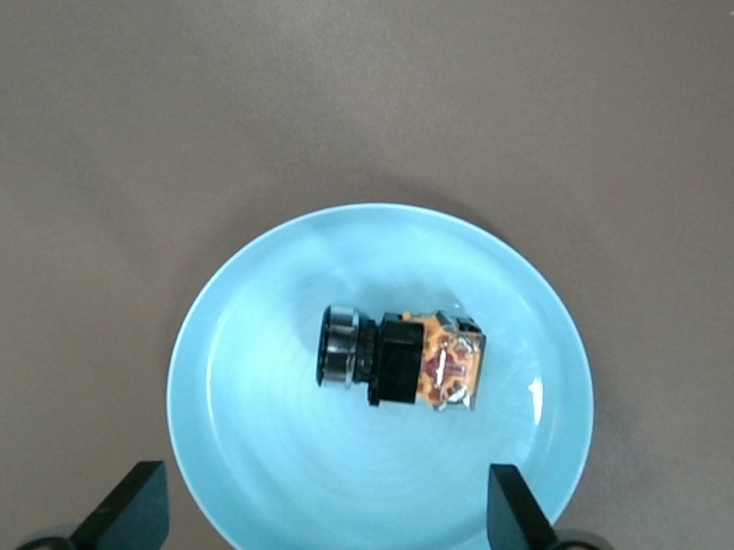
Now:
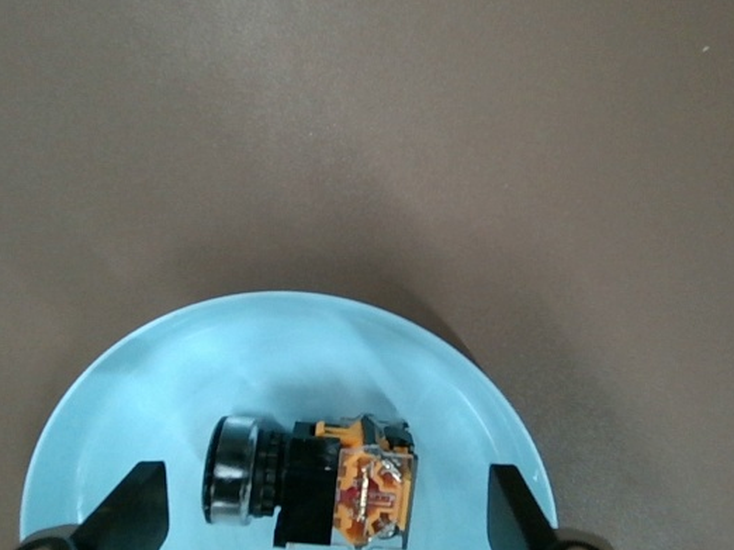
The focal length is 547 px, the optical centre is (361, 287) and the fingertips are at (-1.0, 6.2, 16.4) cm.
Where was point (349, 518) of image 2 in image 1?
[430, 383]
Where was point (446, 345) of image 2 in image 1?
[506, 247]
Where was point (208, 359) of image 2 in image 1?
[312, 260]
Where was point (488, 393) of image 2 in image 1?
[540, 289]
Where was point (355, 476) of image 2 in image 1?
[435, 350]
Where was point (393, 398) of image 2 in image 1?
[461, 296]
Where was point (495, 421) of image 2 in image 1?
[544, 313]
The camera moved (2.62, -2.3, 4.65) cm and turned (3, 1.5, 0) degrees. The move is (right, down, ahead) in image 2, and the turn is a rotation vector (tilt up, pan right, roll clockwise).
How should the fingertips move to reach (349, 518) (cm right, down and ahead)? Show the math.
In image 1: (430, 383)
Lens distortion: small
Without the rotation = (430, 383) rotated by (-3, -1.5, 0) degrees = (416, 412)
Shift in y = 412 - 518 = -106 px
Pixels from centre = 412 - 287 = 125 px
Depth = (focal length · move down - pixels from centre · move ahead) / shift = (547 · (-2.3) - 125 · 4.65) / (-106) = (-1258.1 - 581.25) / (-106) = -1839.35 / (-106) = 17.4 cm
Right of the camera = (x - centre x) · depth / focal length = (349 - 361) · 17.4 / 547 = -0.4 cm
Down from the camera = (y - centre y) · depth / focal length = (518 - 287) · 17.4 / 547 = 7.3 cm
From the fingertips = (right, down, depth) - fingertips = (-0.4, 7.3, 17.4) - (-1.0, 6.2, 16.4) = (0.6, 1.1, 1.0) cm
Is that point where the fingertips would close? maybe
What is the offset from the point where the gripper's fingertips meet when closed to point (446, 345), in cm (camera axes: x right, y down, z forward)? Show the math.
In image 1: (506, 247)
Lens distortion: small
Without the rotation = (506, 247) rotated by (-3, -1.5, 0) degrees = (490, 276)
Shift in y = 276 - 345 = -69 px
Pixels from centre = 276 - 287 = -11 px
Depth = (focal length · move down - pixels from centre · move ahead) / shift = (547 · (-2.3) - (-11) · 4.65) / (-69) = (-1258.1 - (-51.15)) / (-69) = -1206.95 / (-69) = 17.5 cm
Right of the camera = (x - centre x) · depth / focal length = (446 - 361) · 17.5 / 547 = 2.7 cm
Down from the camera = (y - centre y) · depth / focal length = (345 - 287) · 17.5 / 547 = 1.9 cm
From the fingertips = (right, down, depth) - fingertips = (2.7, 1.9, 17.5) - (-1.0, 6.2, 16.4) = (3.7, -4.3, 1.1) cm
Is that point where the fingertips would close? no
